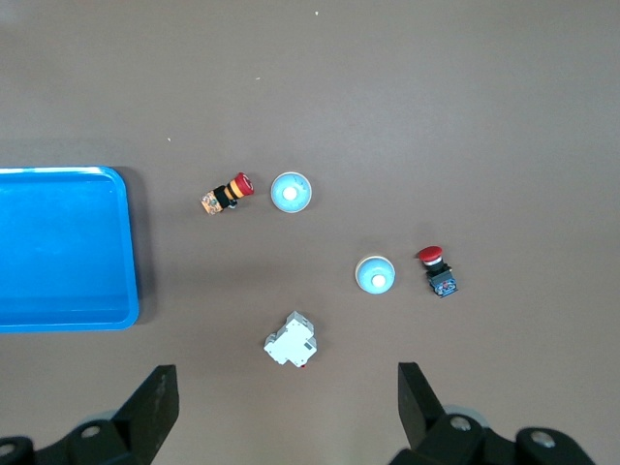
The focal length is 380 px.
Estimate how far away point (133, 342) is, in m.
0.643
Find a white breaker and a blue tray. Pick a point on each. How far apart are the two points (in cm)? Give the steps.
White breaker: at (292, 340), depth ≈ 60.6 cm
Blue tray: at (127, 253), depth ≈ 57.9 cm
Gap across the image ≈ 29.1 cm
Depth gap = 60.6 - 57.9 = 2.7 cm
Distance = √(gap across the image² + depth gap²) = √(29.1² + 2.7²) = 29.2 cm
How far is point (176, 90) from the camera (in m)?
0.566
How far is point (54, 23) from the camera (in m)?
0.548
